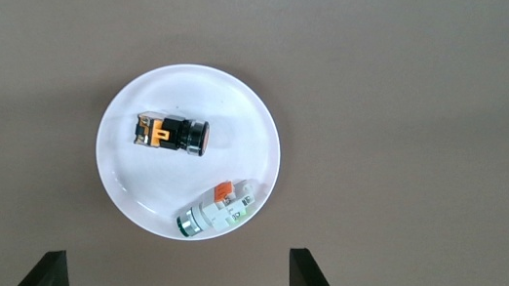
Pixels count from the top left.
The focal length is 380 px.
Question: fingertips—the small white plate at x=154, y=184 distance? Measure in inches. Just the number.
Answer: 9.5

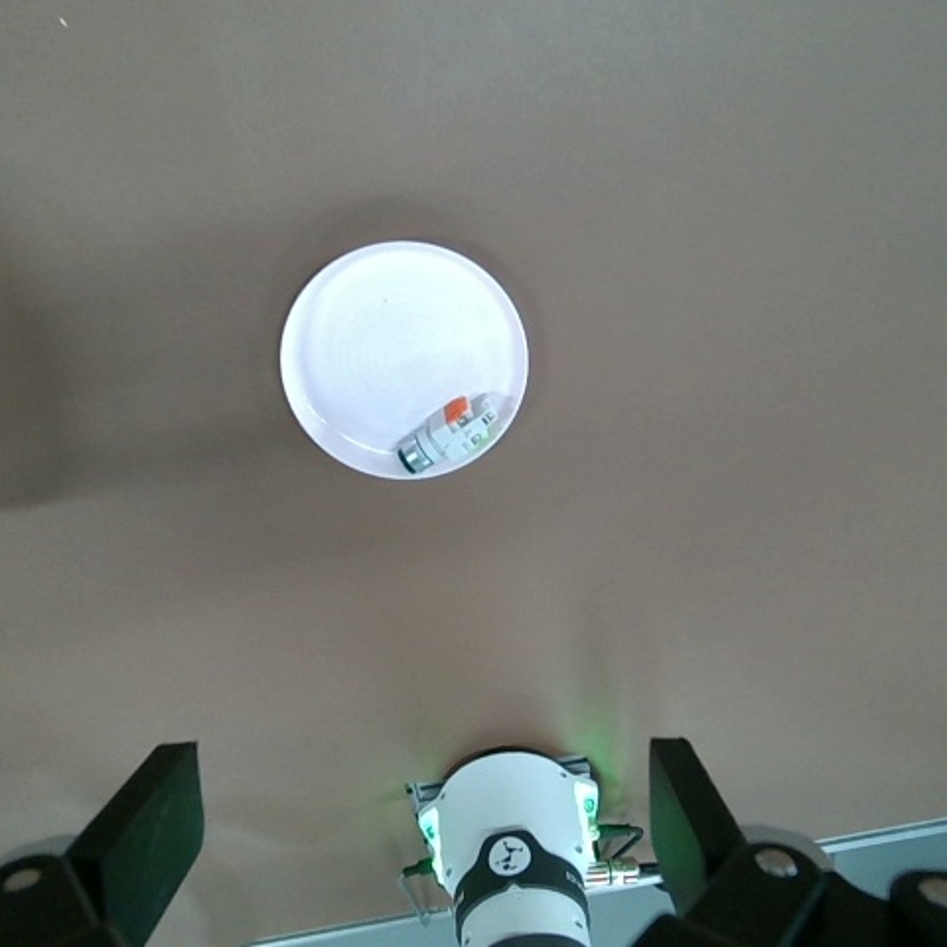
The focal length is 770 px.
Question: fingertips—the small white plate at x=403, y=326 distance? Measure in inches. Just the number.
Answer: 17.5

